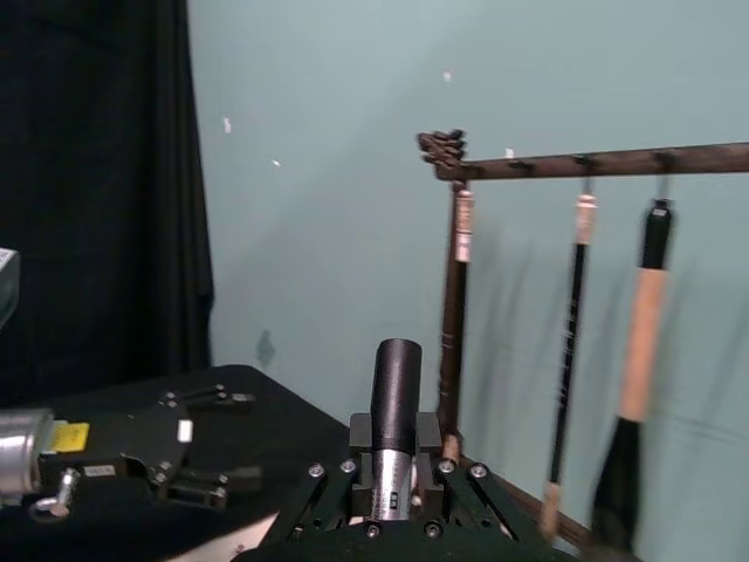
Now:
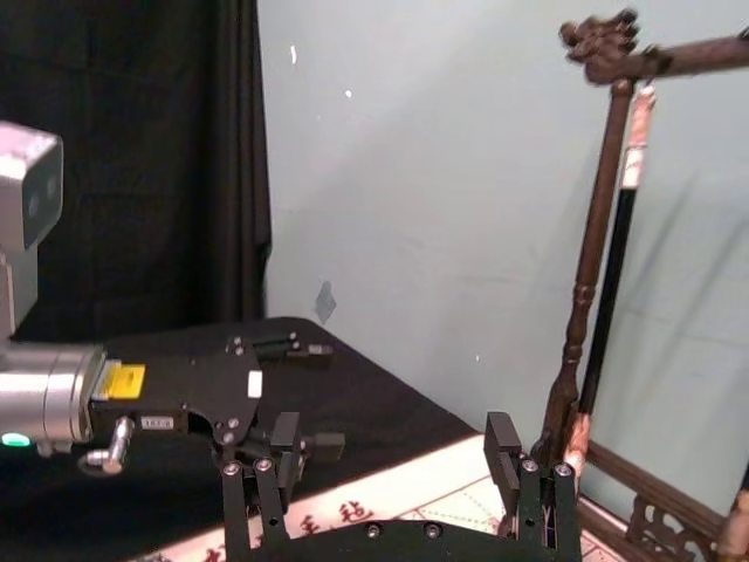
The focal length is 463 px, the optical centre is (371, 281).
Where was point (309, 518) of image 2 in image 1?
[241, 547]
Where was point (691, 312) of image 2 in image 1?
[541, 346]
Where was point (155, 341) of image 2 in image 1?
[99, 397]
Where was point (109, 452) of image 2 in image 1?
[56, 498]
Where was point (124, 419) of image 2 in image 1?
[69, 470]
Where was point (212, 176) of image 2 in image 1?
[154, 235]
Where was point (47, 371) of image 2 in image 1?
[3, 434]
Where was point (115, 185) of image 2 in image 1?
[58, 250]
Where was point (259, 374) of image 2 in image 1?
[188, 422]
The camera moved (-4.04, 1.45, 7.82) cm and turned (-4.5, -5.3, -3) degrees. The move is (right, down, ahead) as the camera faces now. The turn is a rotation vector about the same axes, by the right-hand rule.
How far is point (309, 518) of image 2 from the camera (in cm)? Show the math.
In image 1: (241, 547)
Lens distortion: small
Without the rotation = (241, 547) rotated by (4.5, 5.3, 3) degrees = (278, 490)
Parallax in x = 278 - 309 = -31 px
Pixels from centre = 278 - 371 = -93 px
Depth = (focal length × move right - pixels from centre × move ahead) / parallax = (463 × (-4.04) - (-93) × 7.82) / (-31) = (-1870.52 - (-727.26)) / (-31) = -1143.26 / (-31) = 36.9 cm
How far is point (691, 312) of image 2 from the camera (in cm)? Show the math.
In image 1: (541, 346)
Lens distortion: small
Without the rotation = (541, 346) rotated by (4.5, 5.3, 3) degrees = (587, 321)
Parallax in x = 587 - 691 = -104 px
Pixels from centre = 587 - 371 = 216 px
Depth = (focal length × move right - pixels from centre × move ahead) / parallax = (463 × (-4.04) - 216 × 7.82) / (-104) = (-1870.52 - 1689.12) / (-104) = -3559.64 / (-104) = 34.2 cm
